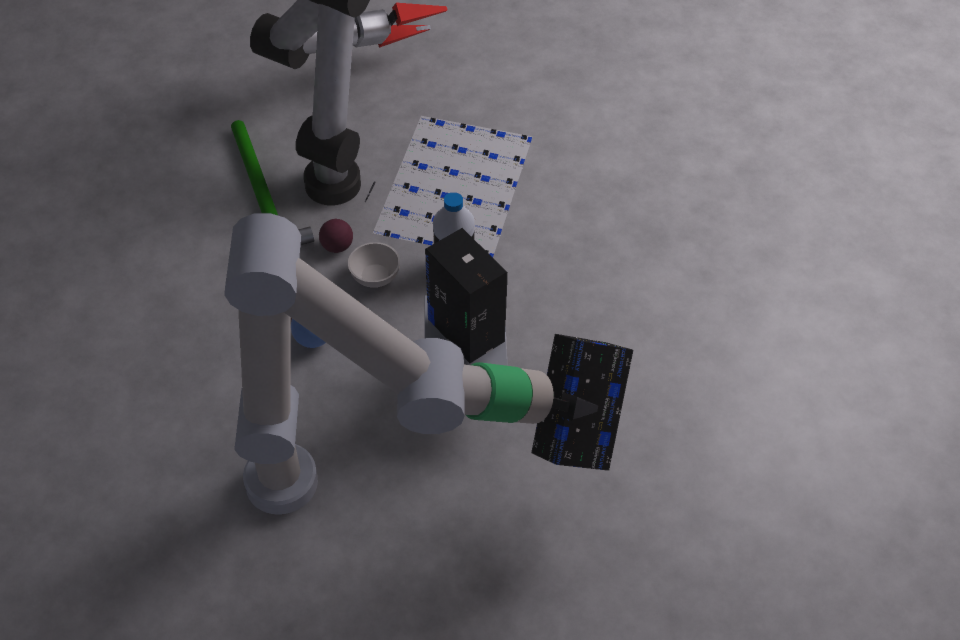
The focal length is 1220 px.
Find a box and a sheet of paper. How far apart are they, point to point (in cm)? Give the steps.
Box: pixel (590, 383), depth ≈ 159.4 cm
Sheet of paper: pixel (458, 169), depth ≈ 216.2 cm
Offset in the image plane ≈ 39.4 cm
Depth offset = 216.2 − 159.4 = 56.8 cm
Straight-line distance = √(offset in the image plane² + depth offset²) = √(39.4² + 56.8²) = 69.1 cm
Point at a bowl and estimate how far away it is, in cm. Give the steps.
Pixel: (374, 264)
Edges: (348, 265), (399, 265)
Size in the image = 399 − 348 = 51 px
Real size ≈ 8.3 cm
Depth = focal length × real size ÷ size in the image = 1220 × 8.3 ÷ 51 = 198.5 cm
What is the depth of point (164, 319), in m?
1.96
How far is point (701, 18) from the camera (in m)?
2.42
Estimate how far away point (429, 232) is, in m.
2.07
